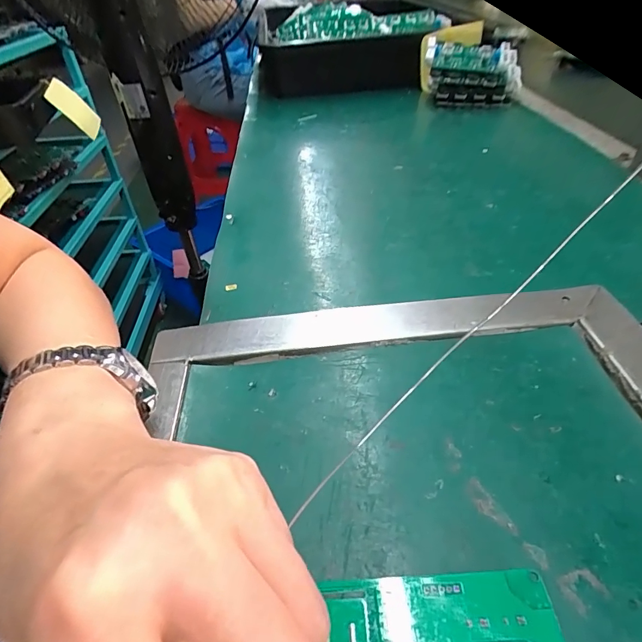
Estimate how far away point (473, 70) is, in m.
0.555
